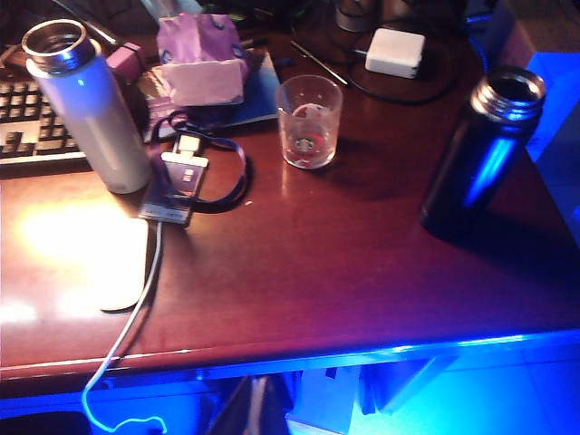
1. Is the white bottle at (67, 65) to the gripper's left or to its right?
left
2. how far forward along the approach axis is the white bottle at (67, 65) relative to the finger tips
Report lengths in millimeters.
approximately 324 mm
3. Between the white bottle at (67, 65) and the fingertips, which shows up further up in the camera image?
the white bottle at (67, 65)
